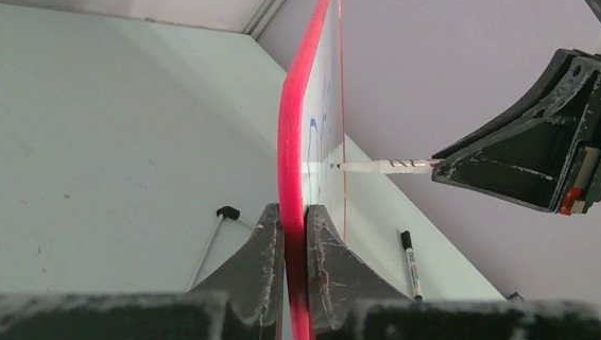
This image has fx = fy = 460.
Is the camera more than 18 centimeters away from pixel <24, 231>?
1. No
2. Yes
2
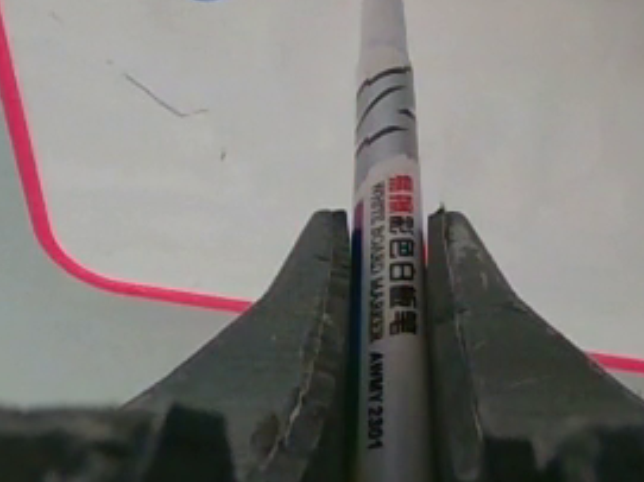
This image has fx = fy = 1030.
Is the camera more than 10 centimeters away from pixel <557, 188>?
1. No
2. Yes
2
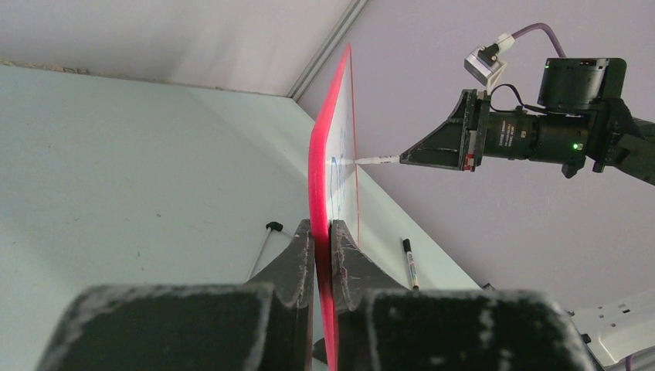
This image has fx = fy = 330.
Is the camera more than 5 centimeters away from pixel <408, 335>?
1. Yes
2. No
2
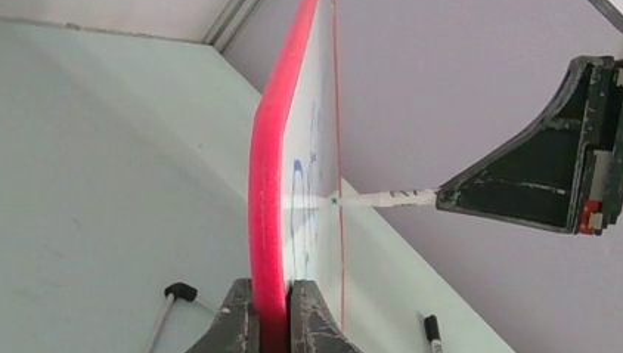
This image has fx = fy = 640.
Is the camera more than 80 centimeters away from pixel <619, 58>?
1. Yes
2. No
2
